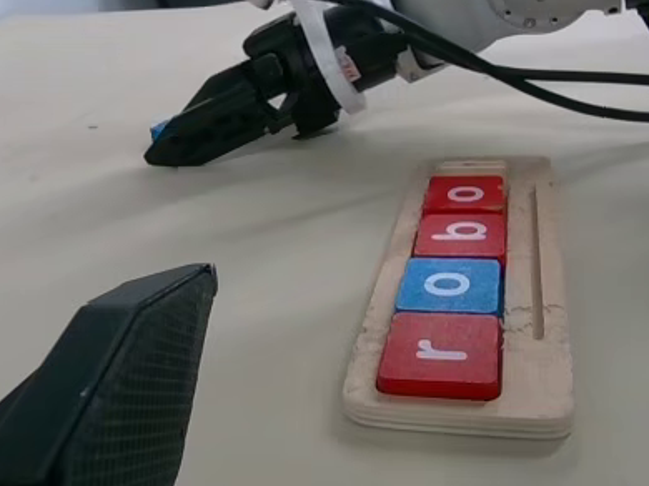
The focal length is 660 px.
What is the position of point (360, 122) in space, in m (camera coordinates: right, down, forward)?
(0.021, -0.068, 0.373)

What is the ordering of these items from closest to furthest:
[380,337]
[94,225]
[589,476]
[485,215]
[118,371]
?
[118,371] → [589,476] → [380,337] → [485,215] → [94,225]

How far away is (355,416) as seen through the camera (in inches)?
6.68

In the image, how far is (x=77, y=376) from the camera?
6.7 cm

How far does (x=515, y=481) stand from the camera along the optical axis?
0.488 feet

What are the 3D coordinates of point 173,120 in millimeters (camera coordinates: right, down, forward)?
(-75, -61, 339)

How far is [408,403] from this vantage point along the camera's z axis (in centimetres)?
16.6

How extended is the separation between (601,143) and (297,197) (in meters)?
0.149

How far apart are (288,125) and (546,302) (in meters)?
0.211

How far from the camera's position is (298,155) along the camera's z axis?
0.341m

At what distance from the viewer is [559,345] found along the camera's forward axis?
0.571 feet

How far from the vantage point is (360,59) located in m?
0.315

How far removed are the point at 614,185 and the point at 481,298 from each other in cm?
11.7

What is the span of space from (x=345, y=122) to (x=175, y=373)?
30.3 centimetres

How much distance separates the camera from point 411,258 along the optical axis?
218 millimetres

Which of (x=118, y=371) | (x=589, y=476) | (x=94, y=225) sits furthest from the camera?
(x=94, y=225)

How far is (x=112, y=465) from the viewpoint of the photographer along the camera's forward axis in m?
0.068

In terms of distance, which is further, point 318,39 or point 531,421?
point 318,39

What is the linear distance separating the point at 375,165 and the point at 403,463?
184 mm

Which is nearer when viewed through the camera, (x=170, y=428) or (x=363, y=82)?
(x=170, y=428)

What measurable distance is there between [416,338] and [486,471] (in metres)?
0.042

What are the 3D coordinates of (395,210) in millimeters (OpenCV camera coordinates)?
(30, -14, 275)

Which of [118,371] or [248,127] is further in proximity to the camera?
[248,127]
